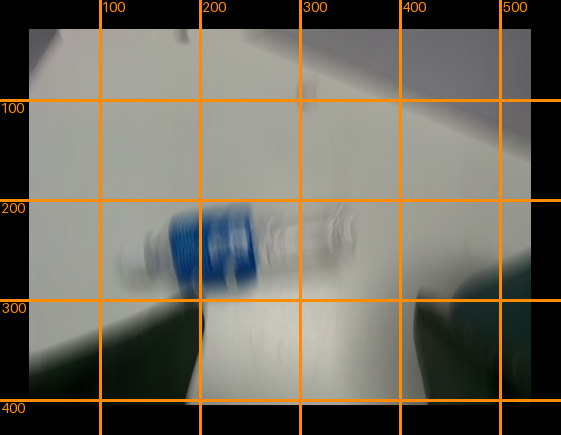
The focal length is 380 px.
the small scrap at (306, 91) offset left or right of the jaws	1.5 cm left.
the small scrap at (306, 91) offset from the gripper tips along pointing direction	36.9 cm.
